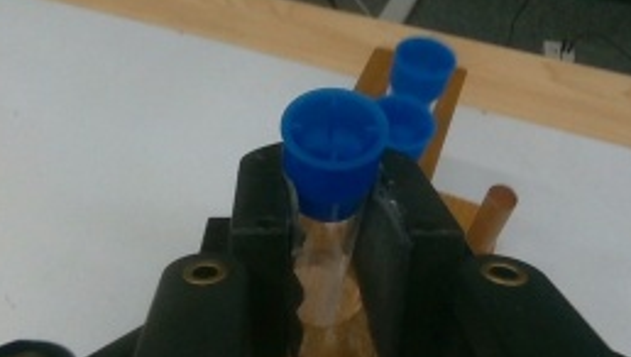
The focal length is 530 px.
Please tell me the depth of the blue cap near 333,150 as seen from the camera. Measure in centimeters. That's 7.8 cm.
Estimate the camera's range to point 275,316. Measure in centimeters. The camera is 7.5 cm from point 275,316.
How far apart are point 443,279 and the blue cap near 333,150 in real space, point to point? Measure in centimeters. roughly 2.4 cm
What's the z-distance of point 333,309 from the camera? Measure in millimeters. It's about 100 mm away.
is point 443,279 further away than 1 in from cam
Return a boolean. true
